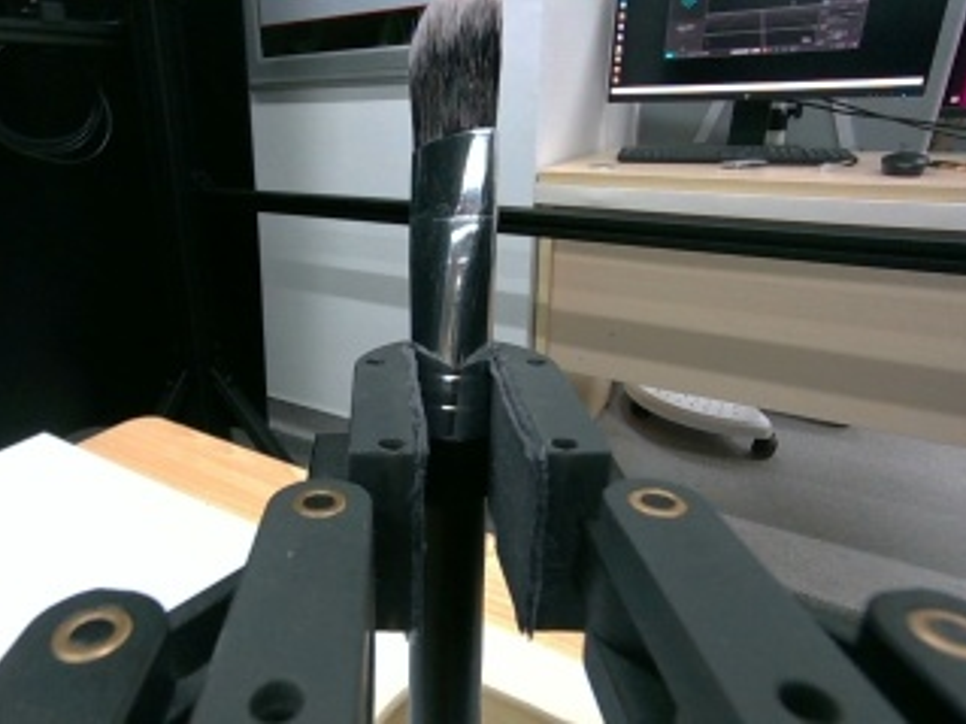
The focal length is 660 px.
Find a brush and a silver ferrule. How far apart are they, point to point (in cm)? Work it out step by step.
Brush: at (455, 34), depth ≈ 8.2 cm
Silver ferrule: at (452, 192), depth ≈ 8.2 cm
Gap in the image plane ≈ 2.0 cm
Depth gap = 8.2 − 8.2 = 0.0 cm
Straight-line distance = √(gap in the image plane² + depth gap²) = √(2.0² + 0.0²) = 2.0 cm
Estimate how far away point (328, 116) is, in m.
1.483
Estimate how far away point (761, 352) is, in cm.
119.3
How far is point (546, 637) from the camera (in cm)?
33.2
